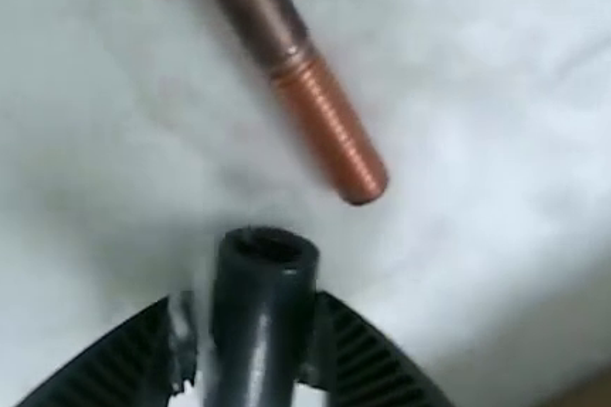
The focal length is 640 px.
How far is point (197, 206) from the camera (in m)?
0.130
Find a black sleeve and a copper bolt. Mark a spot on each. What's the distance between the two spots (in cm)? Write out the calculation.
Black sleeve: pixel (258, 325), depth ≈ 11.9 cm
Copper bolt: pixel (267, 29), depth ≈ 10.9 cm
Gap across the image ≈ 5.2 cm
Depth gap = 11.9 − 10.9 = 1.0 cm
Total distance = √(gap across the image² + depth gap²) = √(5.2² + 1.0²) = 5.3 cm
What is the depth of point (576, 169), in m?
0.128
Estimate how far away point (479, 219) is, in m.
0.131
